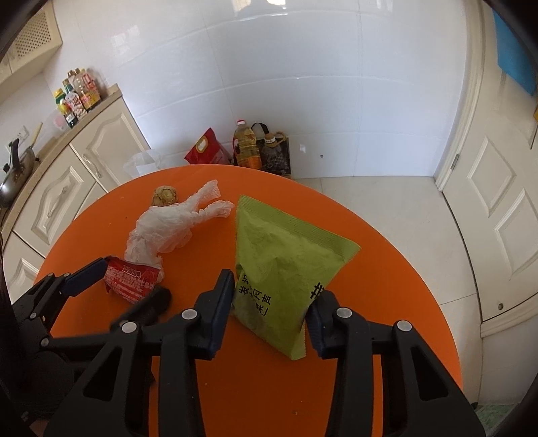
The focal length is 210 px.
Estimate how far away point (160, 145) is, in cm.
95.2
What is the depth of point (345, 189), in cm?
99.9
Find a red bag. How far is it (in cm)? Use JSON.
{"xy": [207, 150], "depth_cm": 86.5}
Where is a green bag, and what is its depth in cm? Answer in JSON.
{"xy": [286, 266], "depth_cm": 8.5}
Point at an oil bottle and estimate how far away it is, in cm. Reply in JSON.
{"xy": [247, 146], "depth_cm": 83.6}
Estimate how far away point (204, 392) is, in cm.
8.6
